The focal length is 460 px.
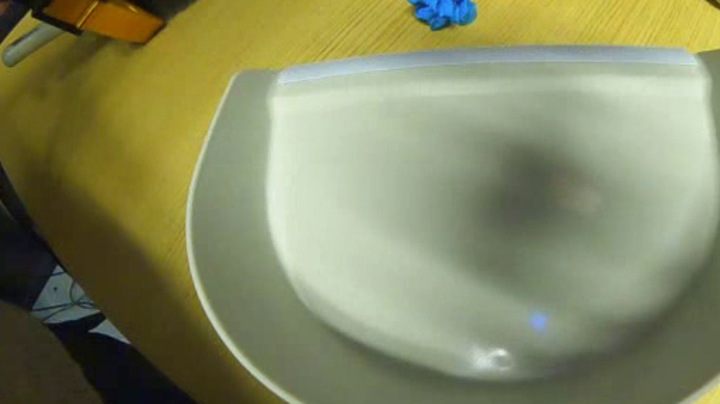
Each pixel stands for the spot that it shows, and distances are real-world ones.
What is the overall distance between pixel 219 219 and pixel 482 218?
10.0 centimetres

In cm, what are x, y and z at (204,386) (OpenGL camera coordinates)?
(-10.0, -11.8, -23.5)

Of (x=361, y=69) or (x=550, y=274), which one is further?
(x=361, y=69)

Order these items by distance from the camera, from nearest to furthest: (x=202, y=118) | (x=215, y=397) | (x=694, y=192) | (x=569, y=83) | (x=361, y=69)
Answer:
(x=694, y=192) → (x=569, y=83) → (x=361, y=69) → (x=215, y=397) → (x=202, y=118)

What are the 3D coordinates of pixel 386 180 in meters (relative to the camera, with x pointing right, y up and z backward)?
(0.010, 0.010, -0.180)

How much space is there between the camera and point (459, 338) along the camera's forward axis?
5.98 inches

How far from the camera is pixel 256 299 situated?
0.513ft

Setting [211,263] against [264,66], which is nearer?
[211,263]

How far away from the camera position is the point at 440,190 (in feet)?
0.564

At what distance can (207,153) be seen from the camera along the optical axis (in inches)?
6.65

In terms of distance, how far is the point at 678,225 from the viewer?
134 mm

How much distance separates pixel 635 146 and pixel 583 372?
0.100m

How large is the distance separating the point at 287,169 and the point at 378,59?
6.5 cm

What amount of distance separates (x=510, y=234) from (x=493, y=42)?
0.553 feet

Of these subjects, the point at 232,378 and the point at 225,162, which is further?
the point at 232,378

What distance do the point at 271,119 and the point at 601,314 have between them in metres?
0.165

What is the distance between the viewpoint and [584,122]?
0.515 ft

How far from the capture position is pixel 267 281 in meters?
0.168

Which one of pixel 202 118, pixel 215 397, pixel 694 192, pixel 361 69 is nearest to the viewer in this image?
pixel 694 192

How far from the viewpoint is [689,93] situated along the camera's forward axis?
14.2 cm

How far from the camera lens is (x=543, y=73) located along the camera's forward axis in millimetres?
161

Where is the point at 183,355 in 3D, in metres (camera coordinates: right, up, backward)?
(-0.114, -0.101, -0.245)

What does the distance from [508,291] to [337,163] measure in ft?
0.296
